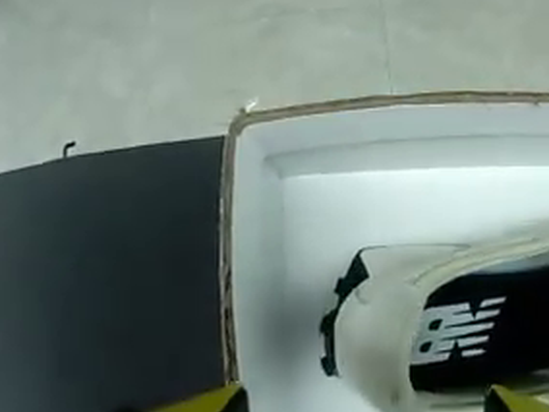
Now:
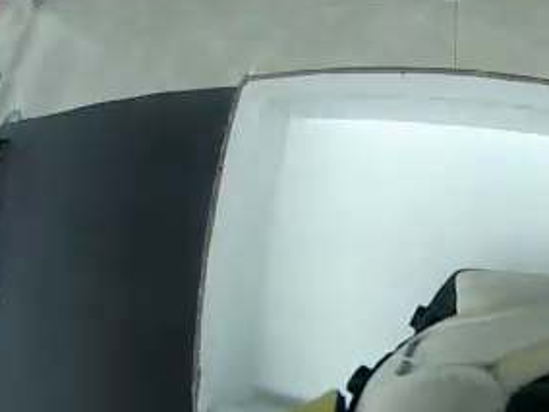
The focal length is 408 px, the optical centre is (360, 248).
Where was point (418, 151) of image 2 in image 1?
[507, 222]
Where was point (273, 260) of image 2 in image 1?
[319, 406]
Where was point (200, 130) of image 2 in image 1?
[151, 211]
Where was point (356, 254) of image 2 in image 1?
hidden
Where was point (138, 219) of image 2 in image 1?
[78, 355]
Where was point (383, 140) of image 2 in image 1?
[457, 209]
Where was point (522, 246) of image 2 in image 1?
out of view
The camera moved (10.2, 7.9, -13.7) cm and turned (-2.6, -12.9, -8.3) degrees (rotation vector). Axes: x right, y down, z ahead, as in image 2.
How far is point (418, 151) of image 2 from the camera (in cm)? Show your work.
In image 1: (507, 222)
Lens distortion: too large to triangulate
Depth by eye ≈ 36.7 cm
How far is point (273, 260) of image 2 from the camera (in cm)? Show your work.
In image 1: (319, 406)
Lens distortion: too large to triangulate
Depth by eye ≈ 39.3 cm
